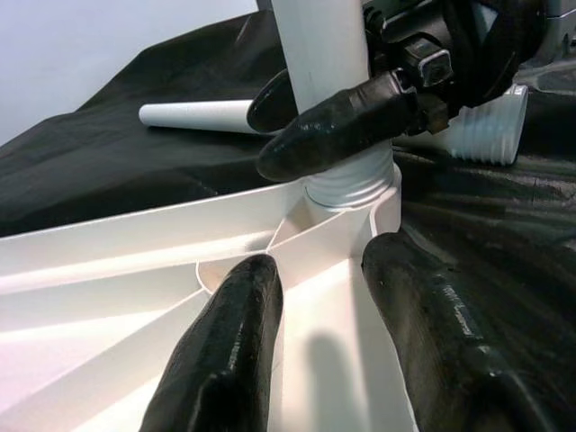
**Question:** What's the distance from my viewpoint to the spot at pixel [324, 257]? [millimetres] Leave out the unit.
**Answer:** 176

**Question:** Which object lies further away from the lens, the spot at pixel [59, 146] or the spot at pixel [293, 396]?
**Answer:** spot at pixel [59, 146]

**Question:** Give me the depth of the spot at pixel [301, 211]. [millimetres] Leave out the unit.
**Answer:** 187

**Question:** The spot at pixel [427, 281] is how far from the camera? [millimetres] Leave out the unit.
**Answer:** 71

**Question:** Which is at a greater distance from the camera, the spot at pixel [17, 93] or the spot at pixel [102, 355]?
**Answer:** spot at pixel [17, 93]

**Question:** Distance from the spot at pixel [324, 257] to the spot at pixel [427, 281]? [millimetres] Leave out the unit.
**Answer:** 106

